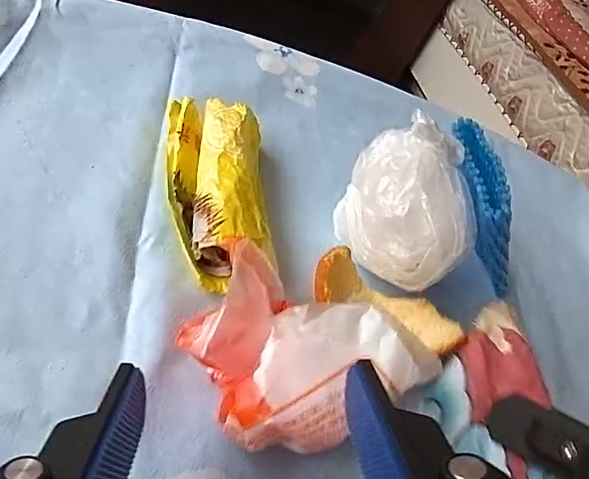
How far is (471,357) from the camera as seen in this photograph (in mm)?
180

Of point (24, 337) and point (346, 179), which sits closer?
point (24, 337)

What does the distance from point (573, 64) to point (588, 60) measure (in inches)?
1.72

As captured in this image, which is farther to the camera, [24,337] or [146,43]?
[146,43]

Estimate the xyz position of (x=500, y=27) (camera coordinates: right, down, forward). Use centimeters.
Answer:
(52.0, -52.2, 110.9)

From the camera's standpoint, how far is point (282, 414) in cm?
13.4

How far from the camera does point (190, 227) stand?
19.6 cm

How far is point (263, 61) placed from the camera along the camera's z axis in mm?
292

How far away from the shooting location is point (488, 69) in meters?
1.141

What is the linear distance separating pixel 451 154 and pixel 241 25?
1.205 metres

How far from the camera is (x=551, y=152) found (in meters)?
0.933

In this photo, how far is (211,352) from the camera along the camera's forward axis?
0.453 feet

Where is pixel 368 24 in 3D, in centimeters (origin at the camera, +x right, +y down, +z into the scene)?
(21.3, -59.4, 130.7)

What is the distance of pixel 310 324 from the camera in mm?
144

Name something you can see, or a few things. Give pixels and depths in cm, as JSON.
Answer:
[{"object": "orange-and-white bag", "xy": [294, 372], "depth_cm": 13.7}, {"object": "yellow wrapper", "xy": [216, 183], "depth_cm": 19.2}, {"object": "white plastic bag", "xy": [405, 216], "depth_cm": 18.9}]

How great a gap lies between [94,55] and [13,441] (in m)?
0.200

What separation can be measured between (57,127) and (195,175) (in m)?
0.068
